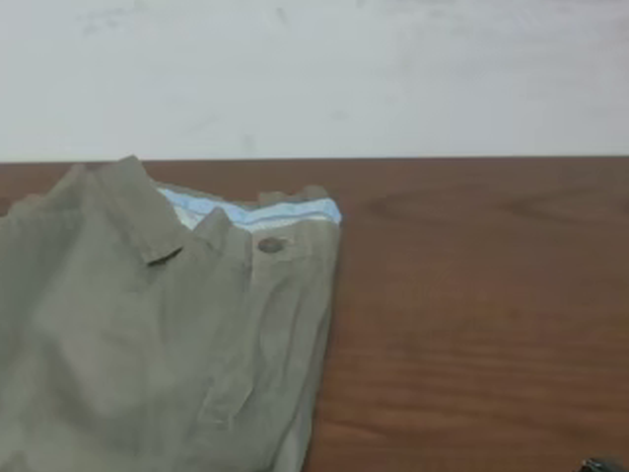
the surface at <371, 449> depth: 0.312 m
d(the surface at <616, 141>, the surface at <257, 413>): 0.484 m
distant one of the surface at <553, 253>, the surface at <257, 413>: The surface at <553, 253>
